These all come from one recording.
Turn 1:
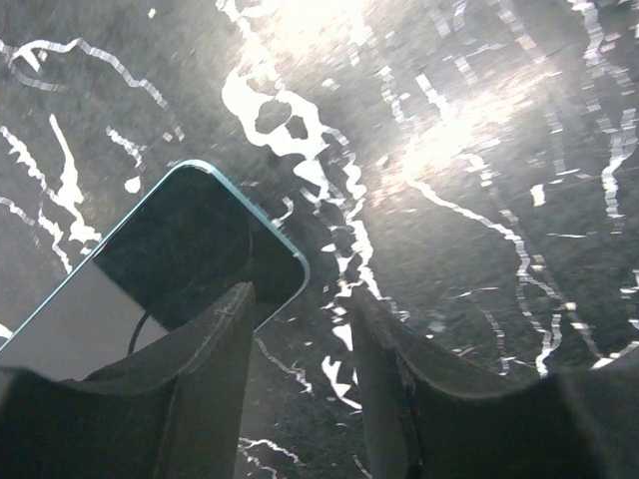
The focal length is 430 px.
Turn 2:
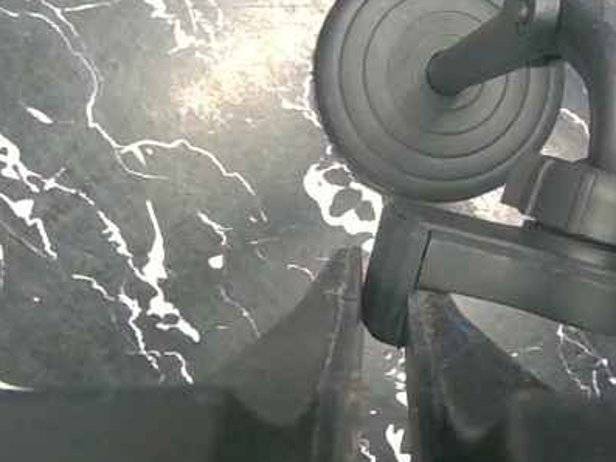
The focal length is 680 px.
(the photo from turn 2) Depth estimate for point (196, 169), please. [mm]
I'd say 300 millimetres.
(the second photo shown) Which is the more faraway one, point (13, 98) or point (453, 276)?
Point (13, 98) lies farther out.
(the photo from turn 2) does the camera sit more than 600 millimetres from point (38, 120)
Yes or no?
no
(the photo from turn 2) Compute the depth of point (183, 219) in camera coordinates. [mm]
Around 303 millimetres.
